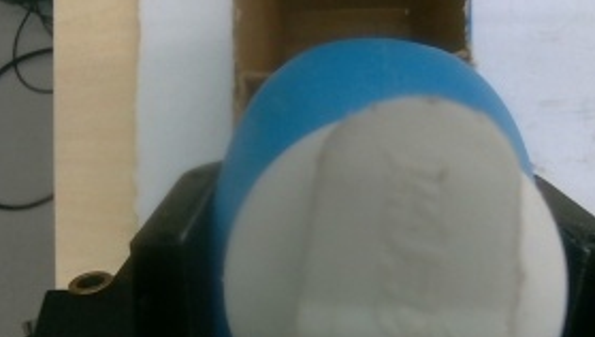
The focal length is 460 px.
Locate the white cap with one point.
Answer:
(397, 267)

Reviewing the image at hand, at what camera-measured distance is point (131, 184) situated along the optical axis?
0.39m

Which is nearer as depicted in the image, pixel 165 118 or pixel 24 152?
pixel 165 118

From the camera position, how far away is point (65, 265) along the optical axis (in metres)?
0.40

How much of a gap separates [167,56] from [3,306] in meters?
1.01

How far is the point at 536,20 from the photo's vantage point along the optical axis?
347mm

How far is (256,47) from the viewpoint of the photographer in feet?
0.78

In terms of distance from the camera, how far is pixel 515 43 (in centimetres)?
34.8

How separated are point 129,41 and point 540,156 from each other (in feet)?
1.14

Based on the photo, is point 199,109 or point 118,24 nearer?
point 199,109

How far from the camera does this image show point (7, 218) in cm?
111.3

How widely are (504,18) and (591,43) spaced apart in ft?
0.22

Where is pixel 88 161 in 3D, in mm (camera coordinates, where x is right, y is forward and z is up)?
(-178, 401, 6)

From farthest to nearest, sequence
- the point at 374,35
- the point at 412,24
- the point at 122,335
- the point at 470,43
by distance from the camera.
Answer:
the point at 374,35 > the point at 412,24 > the point at 470,43 > the point at 122,335

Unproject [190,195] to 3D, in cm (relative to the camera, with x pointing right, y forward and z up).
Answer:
(-2.1, 9.1, -0.5)

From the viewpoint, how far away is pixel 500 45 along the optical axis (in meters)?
0.35

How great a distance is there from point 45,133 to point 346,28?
98.8cm

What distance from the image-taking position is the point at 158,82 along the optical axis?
38.3cm
